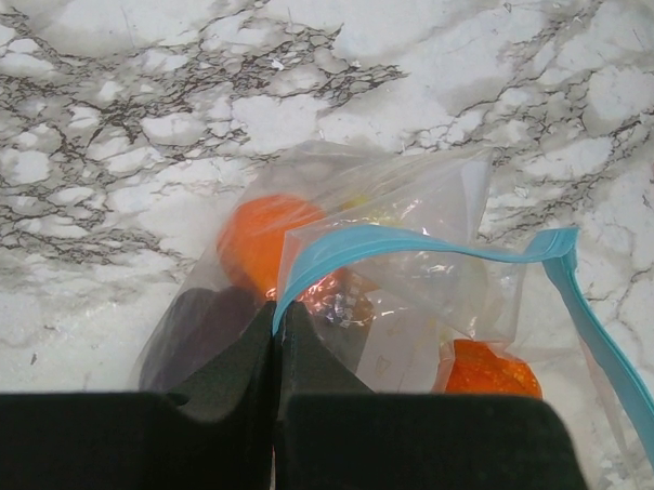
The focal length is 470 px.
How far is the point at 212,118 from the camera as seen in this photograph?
0.301 metres

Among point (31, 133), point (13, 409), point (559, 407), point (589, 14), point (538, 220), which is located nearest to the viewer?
point (13, 409)

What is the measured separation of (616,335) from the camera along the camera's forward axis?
327 mm

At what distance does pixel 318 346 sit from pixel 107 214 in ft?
0.735

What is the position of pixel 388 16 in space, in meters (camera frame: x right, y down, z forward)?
(0.043, -0.162, 0.337)

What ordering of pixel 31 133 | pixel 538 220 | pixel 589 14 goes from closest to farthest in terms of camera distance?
pixel 31 133 < pixel 538 220 < pixel 589 14

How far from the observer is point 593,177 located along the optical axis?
0.344 metres

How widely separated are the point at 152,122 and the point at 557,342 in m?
0.302

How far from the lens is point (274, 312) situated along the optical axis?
12.9 cm

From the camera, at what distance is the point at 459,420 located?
3.3 centimetres

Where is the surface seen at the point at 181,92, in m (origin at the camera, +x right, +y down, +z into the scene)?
(-0.095, -0.099, 0.300)

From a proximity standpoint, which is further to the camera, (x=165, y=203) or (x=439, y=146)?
(x=439, y=146)

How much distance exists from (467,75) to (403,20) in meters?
0.060

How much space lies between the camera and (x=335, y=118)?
1.038 feet

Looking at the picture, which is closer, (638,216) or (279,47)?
(279,47)

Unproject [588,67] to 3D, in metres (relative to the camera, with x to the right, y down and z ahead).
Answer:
(0.195, -0.133, 0.360)

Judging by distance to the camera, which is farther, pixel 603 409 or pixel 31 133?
pixel 603 409

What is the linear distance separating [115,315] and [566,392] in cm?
29.2

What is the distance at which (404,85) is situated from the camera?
330mm

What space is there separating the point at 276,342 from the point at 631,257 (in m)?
0.322

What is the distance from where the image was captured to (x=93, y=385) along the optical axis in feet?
0.858

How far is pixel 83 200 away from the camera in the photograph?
0.911 ft

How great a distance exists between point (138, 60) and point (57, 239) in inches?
4.96
